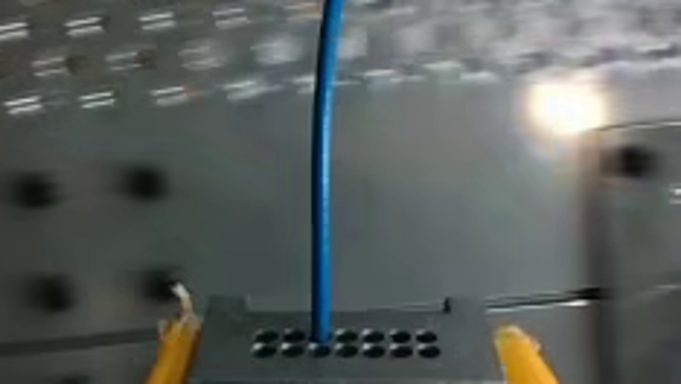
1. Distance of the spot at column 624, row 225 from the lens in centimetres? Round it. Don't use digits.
twenty-six centimetres
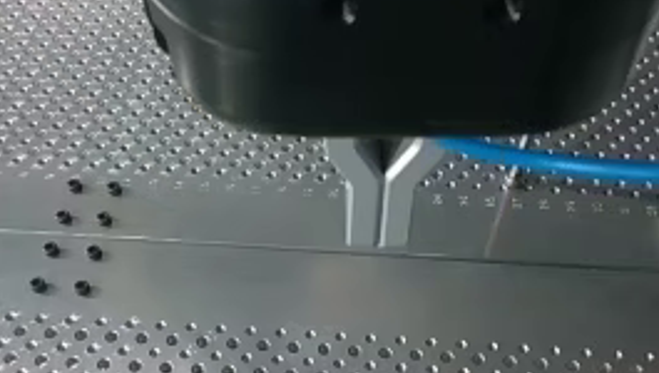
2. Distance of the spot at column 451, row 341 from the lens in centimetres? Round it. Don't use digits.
fifty centimetres
